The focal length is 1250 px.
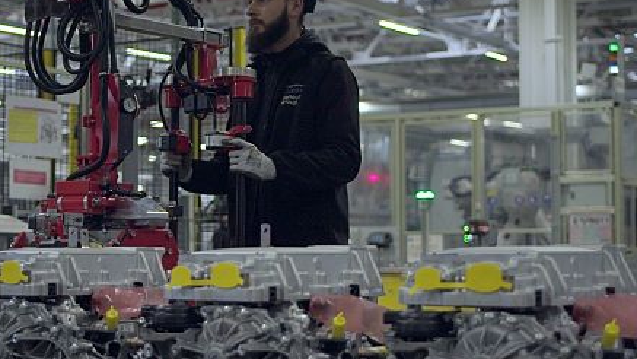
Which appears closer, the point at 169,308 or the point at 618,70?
the point at 169,308

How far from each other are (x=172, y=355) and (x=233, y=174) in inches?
44.7

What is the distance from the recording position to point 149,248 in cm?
336

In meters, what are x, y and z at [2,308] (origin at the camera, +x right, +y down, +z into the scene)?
(-0.77, 0.32, 3.02)

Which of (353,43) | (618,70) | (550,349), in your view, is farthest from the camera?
(353,43)

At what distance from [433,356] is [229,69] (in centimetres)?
149

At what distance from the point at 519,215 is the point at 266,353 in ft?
29.3

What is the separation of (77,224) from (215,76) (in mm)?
607

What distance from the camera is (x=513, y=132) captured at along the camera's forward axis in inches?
457

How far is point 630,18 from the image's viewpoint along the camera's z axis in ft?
65.7

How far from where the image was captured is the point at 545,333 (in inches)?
90.8

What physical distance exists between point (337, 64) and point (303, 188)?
38cm

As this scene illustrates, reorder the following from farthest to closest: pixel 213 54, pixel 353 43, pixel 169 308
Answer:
pixel 353 43, pixel 213 54, pixel 169 308

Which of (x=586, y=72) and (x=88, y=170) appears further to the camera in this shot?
(x=586, y=72)

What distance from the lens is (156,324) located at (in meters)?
2.71

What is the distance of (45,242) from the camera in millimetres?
3755

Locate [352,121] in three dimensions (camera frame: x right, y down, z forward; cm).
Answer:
(10, -17, 367)

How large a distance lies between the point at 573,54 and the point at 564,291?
1152 cm

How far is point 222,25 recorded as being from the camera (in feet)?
65.4

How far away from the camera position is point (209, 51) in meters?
3.86

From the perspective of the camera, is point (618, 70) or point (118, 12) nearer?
point (118, 12)

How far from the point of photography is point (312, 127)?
12.0 ft

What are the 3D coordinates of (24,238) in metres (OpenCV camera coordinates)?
(-0.95, 0.19, 3.98)
